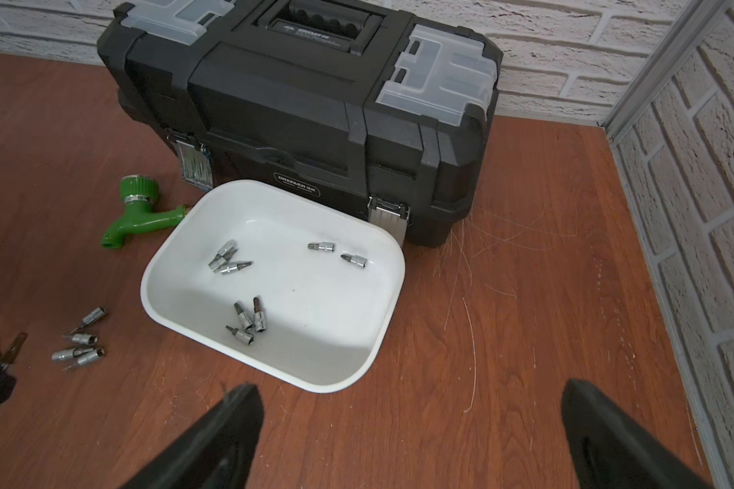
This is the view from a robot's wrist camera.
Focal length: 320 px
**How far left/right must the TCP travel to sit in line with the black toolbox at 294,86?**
The side-to-side move that centers the gripper on the black toolbox at 294,86 is 11.3 centimetres to the left.

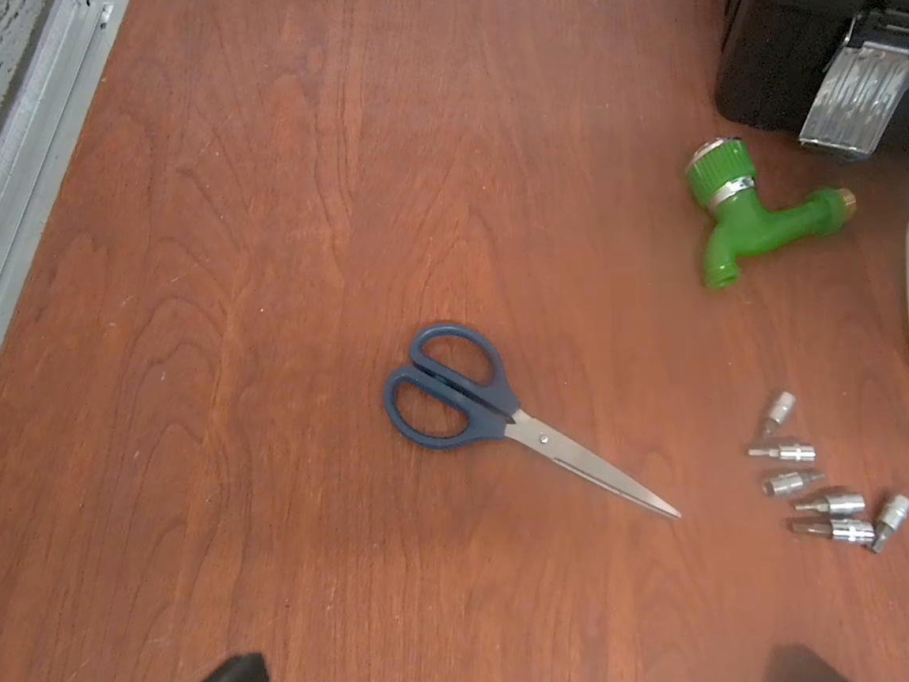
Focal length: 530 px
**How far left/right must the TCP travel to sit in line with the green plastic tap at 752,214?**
The side-to-side move that centers the gripper on the green plastic tap at 752,214 is 13.9 centimetres to the right.

